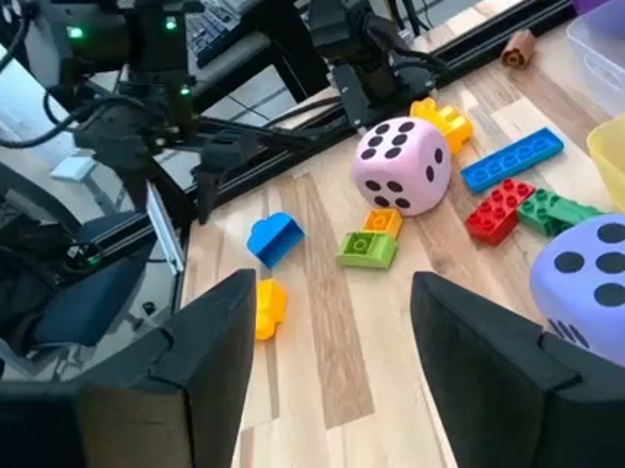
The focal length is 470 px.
Operator: How wide does the hand have to open to take the pink die near (401, 164)?
1: 15.1 cm
2: 6.8 cm
3: 4.6 cm
4: 10.2 cm
Robot: 4
Operator: Tell me the distance from the viewpoint to the yellow block near (269, 292).
1: 49.9 cm
2: 131.6 cm
3: 30.7 cm
4: 81.1 cm
Robot: 1
Operator: Measure how far the yellow block near (269, 292) and the blue block near (538, 147) are from each other.
1: 52.4 cm
2: 30.8 cm
Robot: 2
